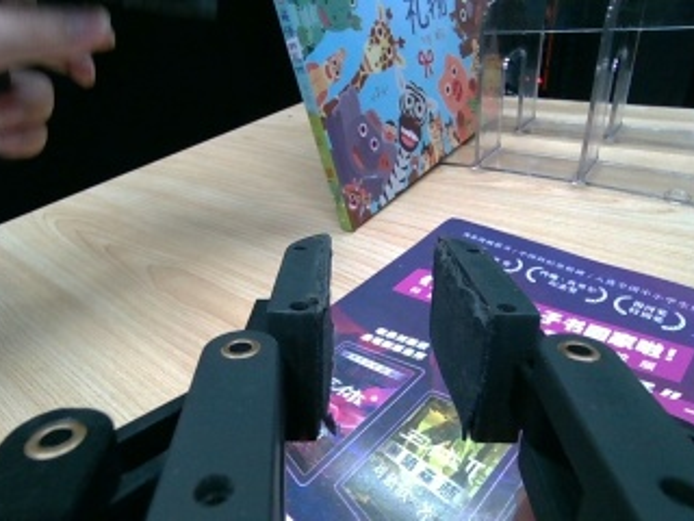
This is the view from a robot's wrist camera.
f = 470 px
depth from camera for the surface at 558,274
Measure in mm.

Along the camera's viewing axis, the surface at 558,274 is 251 mm out.

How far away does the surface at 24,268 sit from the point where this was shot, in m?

From the viewpoint of this photo, the surface at 24,268 is 0.336 m away.

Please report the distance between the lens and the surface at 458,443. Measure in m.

From where the picture was taken, the surface at 458,443 is about 0.172 m away.

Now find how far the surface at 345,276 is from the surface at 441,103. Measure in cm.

The 3D distance between the surface at 441,103 and the surface at 345,276 comes to 19.7 cm.

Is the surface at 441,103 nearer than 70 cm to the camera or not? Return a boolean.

True

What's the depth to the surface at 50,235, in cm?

In this image, the depth of the surface at 50,235 is roughly 37.6 cm.

